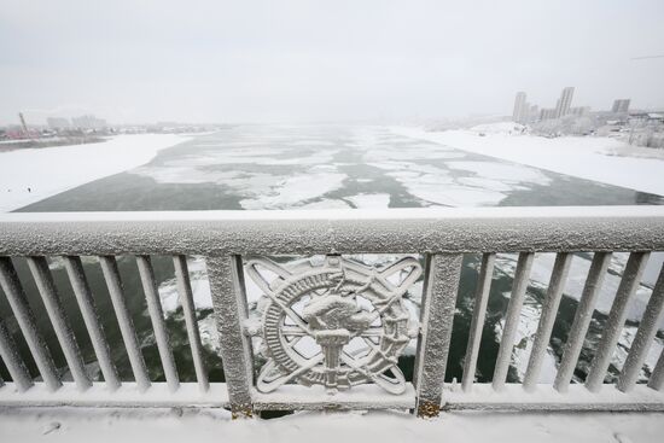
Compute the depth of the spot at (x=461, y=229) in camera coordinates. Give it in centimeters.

I'd estimate 143.6 centimeters.

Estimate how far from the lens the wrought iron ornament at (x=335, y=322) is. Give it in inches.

The wrought iron ornament at (x=335, y=322) sits about 62.7 inches away.

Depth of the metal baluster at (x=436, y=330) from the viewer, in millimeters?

1626 millimeters.

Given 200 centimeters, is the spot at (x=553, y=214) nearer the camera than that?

Yes.

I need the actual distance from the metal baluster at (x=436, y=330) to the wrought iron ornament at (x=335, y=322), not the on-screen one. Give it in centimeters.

About 43.9 centimeters, straight-line.

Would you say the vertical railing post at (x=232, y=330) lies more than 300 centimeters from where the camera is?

No.

